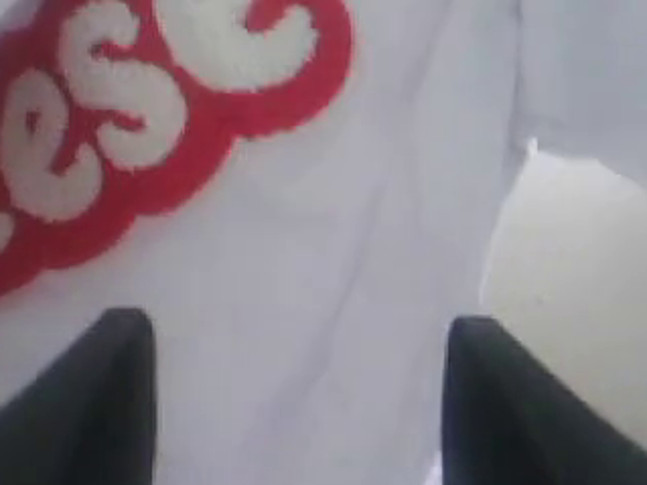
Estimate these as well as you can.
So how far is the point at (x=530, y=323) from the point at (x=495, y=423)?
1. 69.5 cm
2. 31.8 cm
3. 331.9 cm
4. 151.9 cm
2. 31.8 cm
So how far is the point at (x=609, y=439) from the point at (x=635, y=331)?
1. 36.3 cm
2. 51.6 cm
1. 36.3 cm
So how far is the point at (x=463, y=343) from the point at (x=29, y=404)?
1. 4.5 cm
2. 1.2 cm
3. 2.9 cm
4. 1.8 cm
1. 4.5 cm
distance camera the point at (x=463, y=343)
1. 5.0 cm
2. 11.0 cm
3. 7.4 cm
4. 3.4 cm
2. 11.0 cm
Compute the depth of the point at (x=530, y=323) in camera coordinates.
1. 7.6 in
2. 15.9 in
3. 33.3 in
2. 15.9 in
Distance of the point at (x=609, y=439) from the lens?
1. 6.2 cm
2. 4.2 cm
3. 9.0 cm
3. 9.0 cm
